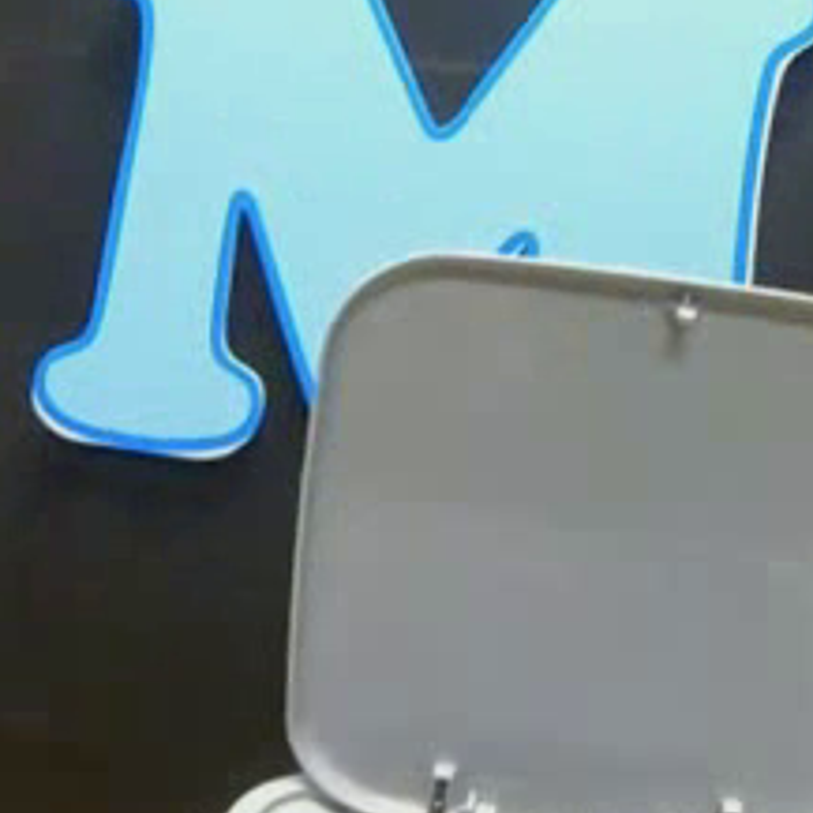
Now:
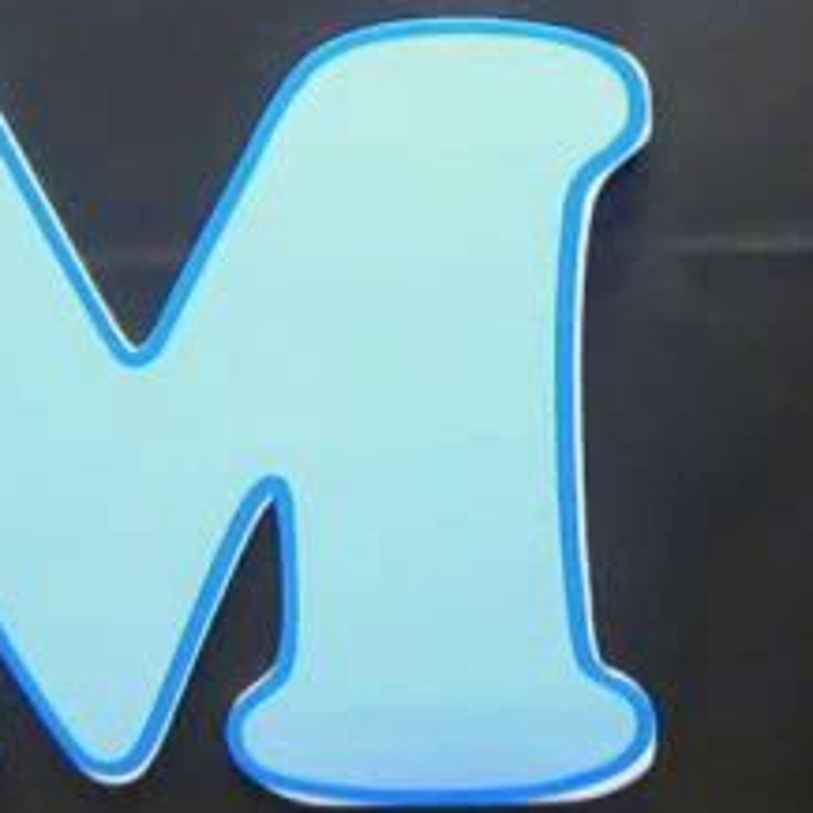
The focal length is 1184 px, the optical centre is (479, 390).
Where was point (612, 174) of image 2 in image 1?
[798, 55]
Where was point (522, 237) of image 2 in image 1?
[729, 90]
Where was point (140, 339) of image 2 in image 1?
[443, 123]
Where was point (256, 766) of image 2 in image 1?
hidden
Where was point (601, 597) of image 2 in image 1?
hidden
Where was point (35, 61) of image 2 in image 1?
out of view
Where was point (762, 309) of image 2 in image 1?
out of view
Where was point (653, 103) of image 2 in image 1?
out of view
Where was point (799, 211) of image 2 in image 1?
out of view
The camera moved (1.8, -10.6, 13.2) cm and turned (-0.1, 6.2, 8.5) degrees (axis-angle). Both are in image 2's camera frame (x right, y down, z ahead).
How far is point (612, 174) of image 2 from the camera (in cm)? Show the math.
Same point in image 1: (798, 55)
Lens distortion: too large to triangulate
Depth by eye ≈ 38.0 cm
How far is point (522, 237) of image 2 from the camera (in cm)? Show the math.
Same point in image 1: (729, 90)
Lens distortion: too large to triangulate
Depth by eye ≈ 37.0 cm
